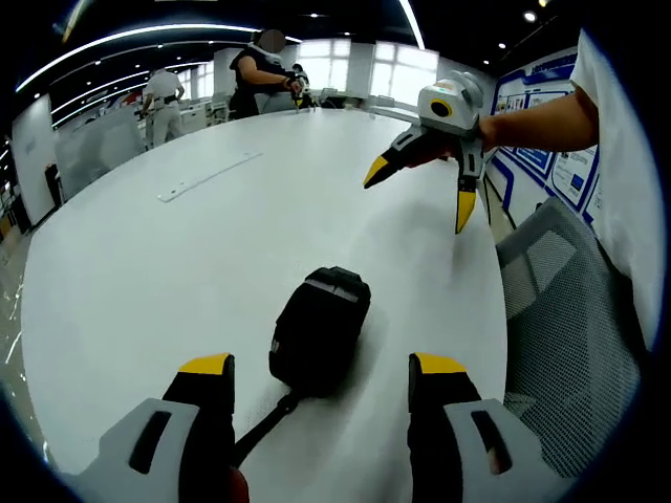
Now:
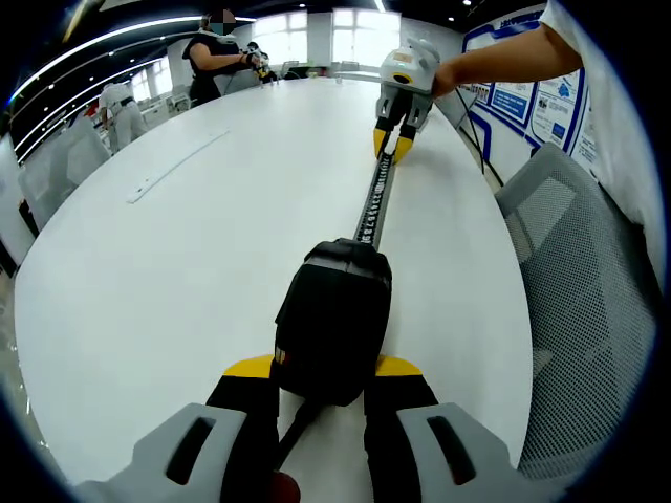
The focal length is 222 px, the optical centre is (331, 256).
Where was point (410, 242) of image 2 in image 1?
[404, 278]
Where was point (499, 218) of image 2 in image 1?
[496, 266]
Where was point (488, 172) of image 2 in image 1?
[505, 221]
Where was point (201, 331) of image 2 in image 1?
[212, 321]
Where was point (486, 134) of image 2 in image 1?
[509, 183]
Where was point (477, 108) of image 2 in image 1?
[502, 155]
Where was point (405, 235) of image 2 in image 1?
[401, 271]
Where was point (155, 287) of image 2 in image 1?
[177, 278]
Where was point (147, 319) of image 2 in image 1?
[165, 302]
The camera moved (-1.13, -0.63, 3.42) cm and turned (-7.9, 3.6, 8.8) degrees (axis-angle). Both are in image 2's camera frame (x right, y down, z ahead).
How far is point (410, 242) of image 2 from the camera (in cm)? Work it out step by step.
Match in image 1: (404, 278)
Lens distortion: small
Corrected for the turn = (404, 278) rotated by (7.9, -3.6, -8.8) degrees = (389, 237)
Parallax in x = 389 - 410 = -21 px
Pixels from centre = 389 - 331 = 58 px
Depth = (focal length × move right - pixels from centre × move ahead) / parallax = (222 × (-1.13) - 58 × 3.42) / (-21) = (-250.86 - 198.36) / (-21) = -449.22 / (-21) = 21.4 cm
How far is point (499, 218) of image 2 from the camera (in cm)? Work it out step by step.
Match in image 1: (496, 266)
Lens distortion: too large to triangulate
Depth ≈ 25.9 cm
